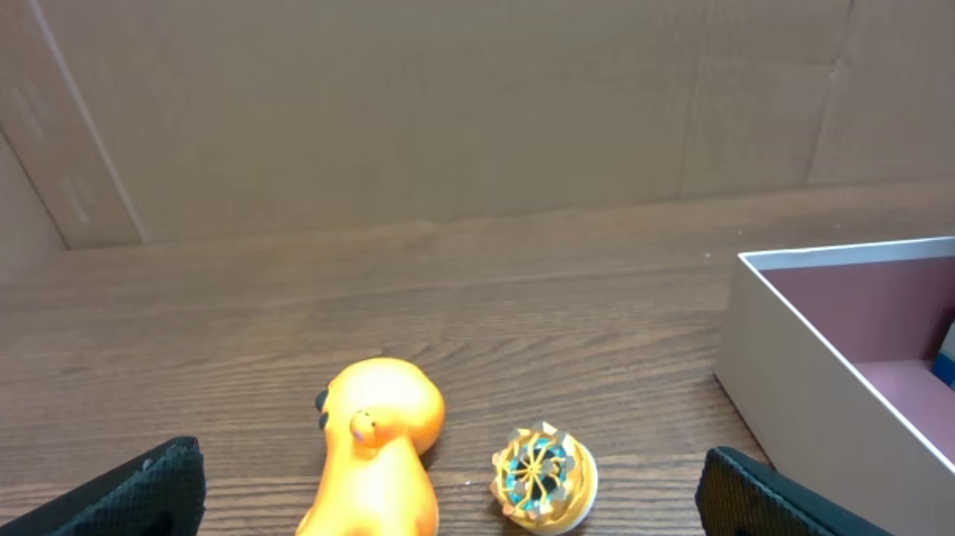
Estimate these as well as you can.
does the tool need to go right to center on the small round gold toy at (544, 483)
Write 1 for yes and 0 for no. 1
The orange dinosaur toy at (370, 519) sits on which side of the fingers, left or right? Left
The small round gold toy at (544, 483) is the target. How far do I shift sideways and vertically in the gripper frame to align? Right 4.4 centimetres, down 12.3 centimetres
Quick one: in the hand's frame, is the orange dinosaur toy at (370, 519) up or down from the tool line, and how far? Down 10.2 centimetres
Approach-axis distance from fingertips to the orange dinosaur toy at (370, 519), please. 7.0 centimetres
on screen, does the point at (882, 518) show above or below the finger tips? Below
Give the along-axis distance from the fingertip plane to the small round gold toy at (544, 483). 10.8 centimetres
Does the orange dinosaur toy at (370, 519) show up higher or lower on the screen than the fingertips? Lower
